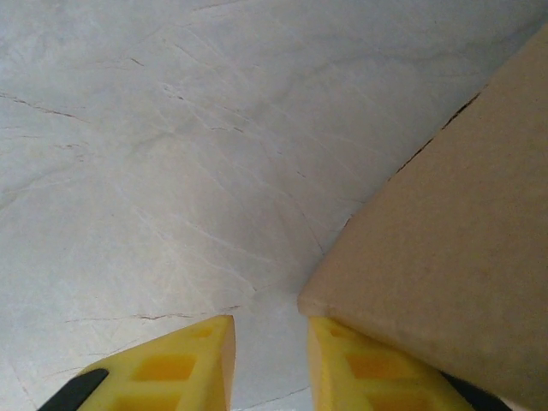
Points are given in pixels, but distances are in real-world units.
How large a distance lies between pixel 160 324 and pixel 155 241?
3.9 cm

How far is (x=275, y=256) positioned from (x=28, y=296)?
0.113 meters

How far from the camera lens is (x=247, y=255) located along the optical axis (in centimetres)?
16.6

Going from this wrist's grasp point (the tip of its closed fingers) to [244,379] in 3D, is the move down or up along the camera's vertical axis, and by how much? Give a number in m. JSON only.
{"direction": "down", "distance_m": 0.049}

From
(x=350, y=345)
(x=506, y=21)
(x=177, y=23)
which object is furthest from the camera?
(x=506, y=21)

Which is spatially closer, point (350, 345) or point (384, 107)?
point (350, 345)

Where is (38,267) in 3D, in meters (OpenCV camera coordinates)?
(-0.104, 0.027, 0.150)

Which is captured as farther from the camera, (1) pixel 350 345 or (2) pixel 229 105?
(2) pixel 229 105

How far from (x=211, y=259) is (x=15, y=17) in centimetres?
14.6

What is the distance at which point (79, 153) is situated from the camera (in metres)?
0.156

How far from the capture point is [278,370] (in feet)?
0.541

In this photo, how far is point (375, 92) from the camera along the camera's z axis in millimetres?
185

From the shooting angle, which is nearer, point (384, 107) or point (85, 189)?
point (85, 189)

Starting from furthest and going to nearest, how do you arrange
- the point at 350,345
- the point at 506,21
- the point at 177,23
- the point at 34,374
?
the point at 506,21
the point at 177,23
the point at 34,374
the point at 350,345

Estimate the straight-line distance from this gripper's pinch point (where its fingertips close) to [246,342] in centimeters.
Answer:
7.8

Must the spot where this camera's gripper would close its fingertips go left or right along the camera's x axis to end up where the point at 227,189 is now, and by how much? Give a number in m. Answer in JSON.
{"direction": "left", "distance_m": 0.021}

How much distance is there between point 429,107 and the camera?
19.0 centimetres

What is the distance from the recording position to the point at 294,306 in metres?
0.169

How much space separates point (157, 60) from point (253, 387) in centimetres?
16.7

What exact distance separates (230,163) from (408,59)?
0.119 metres

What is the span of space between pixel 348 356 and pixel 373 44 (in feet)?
0.574

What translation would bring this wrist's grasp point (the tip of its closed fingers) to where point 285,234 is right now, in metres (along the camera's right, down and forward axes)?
(0.007, -0.021, 0.078)

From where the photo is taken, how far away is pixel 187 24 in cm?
16.9

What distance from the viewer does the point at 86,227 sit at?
15.4 cm

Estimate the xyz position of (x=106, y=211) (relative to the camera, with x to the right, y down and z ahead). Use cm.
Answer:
(-7.6, 0.2, 15.6)

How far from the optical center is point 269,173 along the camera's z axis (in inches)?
6.74

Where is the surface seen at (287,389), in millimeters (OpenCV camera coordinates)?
(9, 90, 165)
